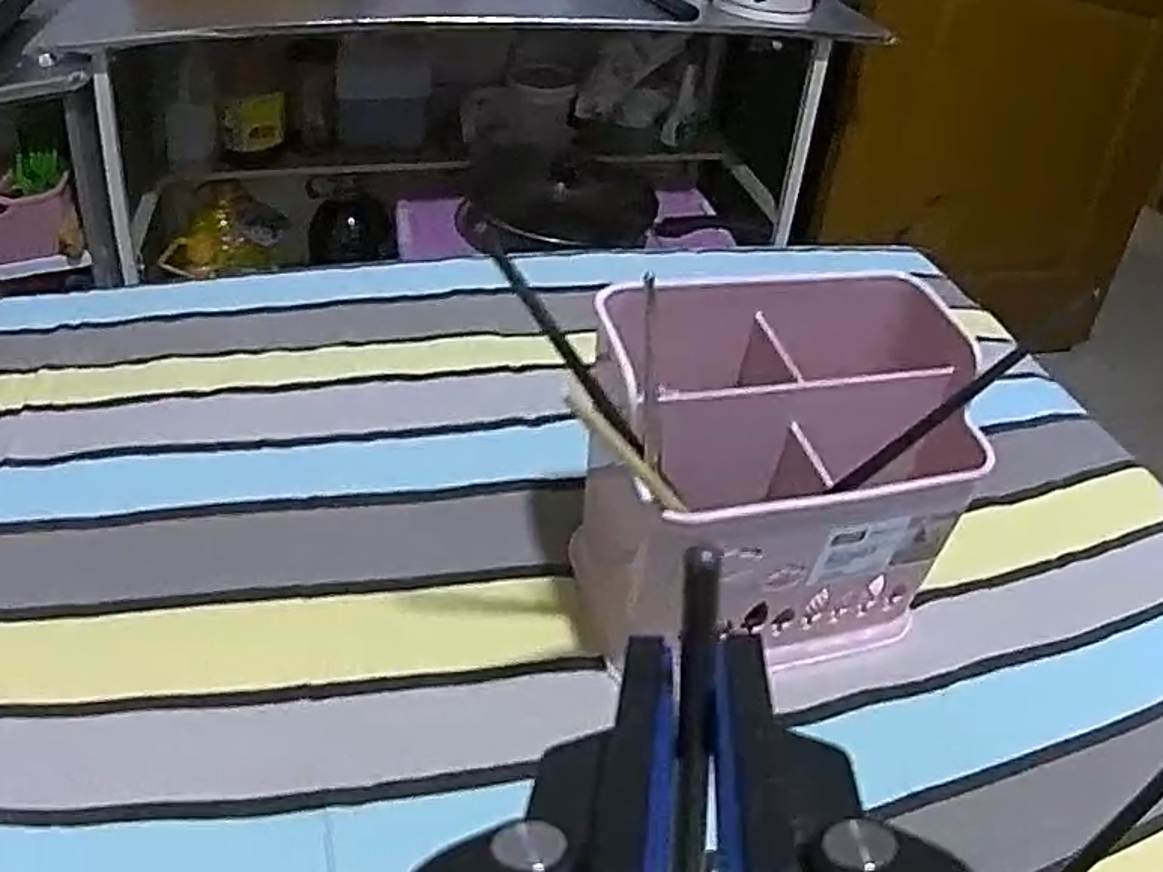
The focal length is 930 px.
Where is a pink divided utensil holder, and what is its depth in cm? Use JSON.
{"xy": [788, 378], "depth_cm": 36.8}
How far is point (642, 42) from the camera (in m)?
1.473
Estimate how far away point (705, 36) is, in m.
1.532
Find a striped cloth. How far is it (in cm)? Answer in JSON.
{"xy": [203, 602], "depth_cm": 35.9}
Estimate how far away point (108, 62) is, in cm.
92.4
